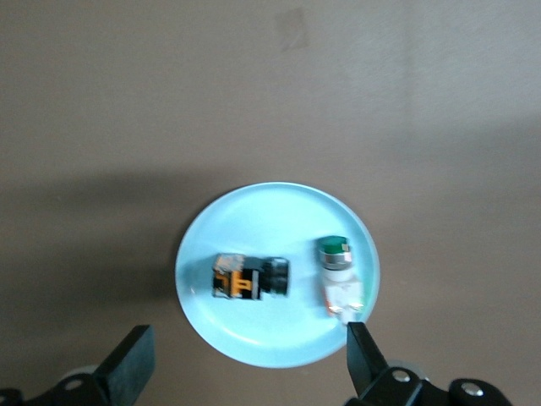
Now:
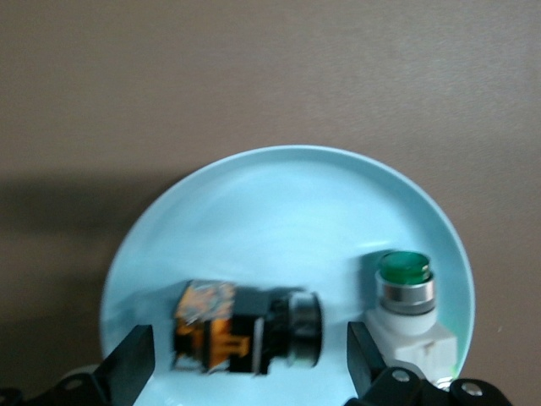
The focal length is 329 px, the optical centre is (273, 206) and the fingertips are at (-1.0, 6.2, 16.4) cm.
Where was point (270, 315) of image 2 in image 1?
[262, 270]
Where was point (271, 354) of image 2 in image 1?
[262, 289]
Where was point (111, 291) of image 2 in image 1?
[179, 258]
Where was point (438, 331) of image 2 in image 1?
[352, 279]
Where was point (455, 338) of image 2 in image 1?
[361, 283]
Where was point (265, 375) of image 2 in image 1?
[259, 300]
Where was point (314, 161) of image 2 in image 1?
[286, 188]
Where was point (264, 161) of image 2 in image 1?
[257, 189]
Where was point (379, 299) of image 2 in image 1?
[321, 262]
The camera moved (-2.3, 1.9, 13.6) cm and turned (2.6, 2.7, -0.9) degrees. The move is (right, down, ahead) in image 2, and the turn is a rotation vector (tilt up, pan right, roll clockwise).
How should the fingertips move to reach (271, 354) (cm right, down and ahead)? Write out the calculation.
Match in image 1: (262, 289)
Lens distortion: small
Without the rotation = (262, 289) rotated by (-2.6, -2.7, 0.9) degrees = (245, 305)
Disparity in y = 305 - 354 = -49 px
Pixels from centre = 305 - 206 = 99 px
Depth = (focal length · move down - pixels from centre · move ahead) / disparity = (329 · 1.9 - 99 · 13.6) / (-49) = (625.1 - 1346.4) / (-49) = -721.3 / (-49) = 14.7 cm
Right of the camera = (x - centre x) · depth / focal length = (271 - 273) · 14.7 / 329 = -0.1 cm
Down from the camera = (y - centre y) · depth / focal length = (354 - 206) · 14.7 / 329 = 6.6 cm
From the fingertips = (right, down, depth) - fingertips = (-0.1, 6.6, 14.7) - (-1.0, 6.2, 16.4) = (0.9, 0.4, -1.7) cm
Would the fingertips close on that exact spot? yes
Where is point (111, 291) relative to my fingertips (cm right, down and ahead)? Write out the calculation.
Match in image 1: (179, 258)
Lens distortion: small
Without the rotation = (179, 258) rotated by (-2.6, -2.7, 0.9) degrees = (160, 273)
Disparity in x = 160 - 111 = 49 px
Pixels from centre = 160 - 273 = -113 px
Depth = (focal length · move right - pixels from centre · move ahead) / disparity = (329 · (-2.3) - (-113) · 13.6) / 49 = (-756.7 - (-1536.8)) / 49 = 780.1 / 49 = 15.9 cm
Right of the camera = (x - centre x) · depth / focal length = (111 - 273) · 15.9 / 329 = -7.8 cm
Down from the camera = (y - centre y) · depth / focal length = (291 - 206) · 15.9 / 329 = 4.1 cm
From the fingertips = (right, down, depth) - fingertips = (-7.8, 4.1, 15.9) - (-1.0, 6.2, 16.4) = (-6.8, -2.1, -0.5) cm
Would the fingertips close on that exact spot? no
